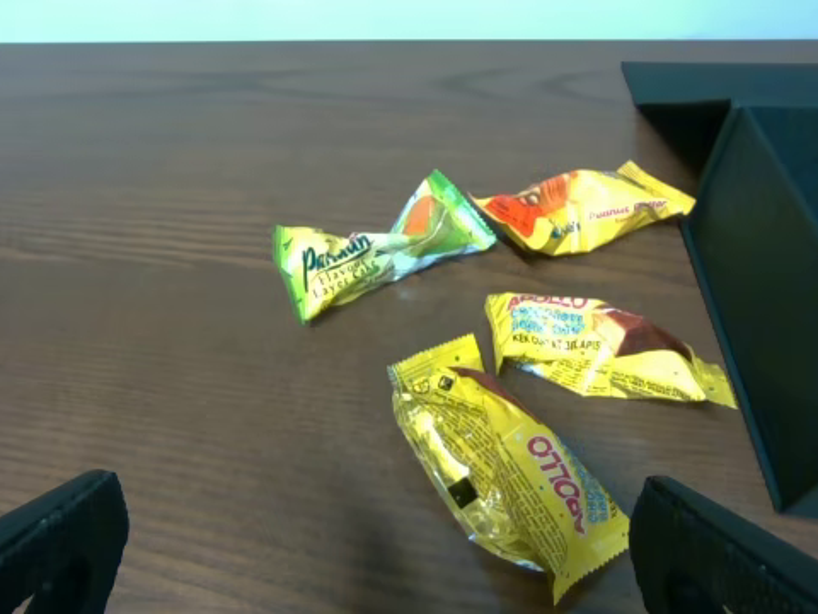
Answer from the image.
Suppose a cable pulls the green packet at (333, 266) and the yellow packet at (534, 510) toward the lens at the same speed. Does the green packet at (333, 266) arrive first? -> No
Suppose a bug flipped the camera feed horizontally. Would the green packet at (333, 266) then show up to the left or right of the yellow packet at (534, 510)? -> Right
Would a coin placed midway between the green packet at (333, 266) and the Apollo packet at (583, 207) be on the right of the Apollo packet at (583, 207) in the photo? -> No
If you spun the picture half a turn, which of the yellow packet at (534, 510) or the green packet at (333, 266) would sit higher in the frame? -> The yellow packet
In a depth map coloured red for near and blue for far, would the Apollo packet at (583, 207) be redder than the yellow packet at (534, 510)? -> No
